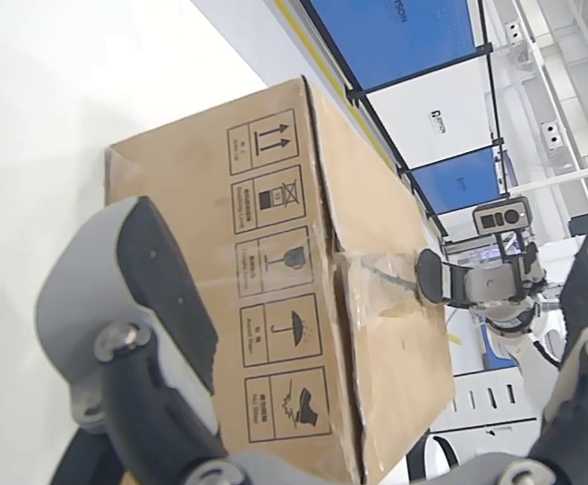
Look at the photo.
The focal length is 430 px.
The scene depth at the point at (48, 207) is 28.3 cm.
Of the point at (167, 377) and the point at (331, 61), the one with the larger depth is the point at (331, 61).
Looking through the camera, the point at (293, 60) is about 237.4 cm away.
From where the picture was taken, the point at (299, 190) is about 23.3 cm away.
Measured from the camera, the point at (140, 218) is 9.6 cm away.
